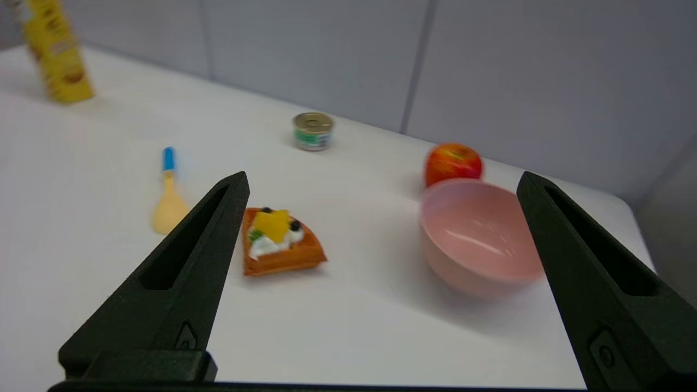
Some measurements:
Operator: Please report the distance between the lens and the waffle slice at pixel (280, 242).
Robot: 15 inches
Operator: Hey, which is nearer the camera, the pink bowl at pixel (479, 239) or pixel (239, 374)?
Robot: pixel (239, 374)
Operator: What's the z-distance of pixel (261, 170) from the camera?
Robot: 21 inches
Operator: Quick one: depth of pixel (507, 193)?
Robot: 17 inches
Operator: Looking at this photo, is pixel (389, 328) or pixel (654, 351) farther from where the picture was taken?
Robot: pixel (389, 328)
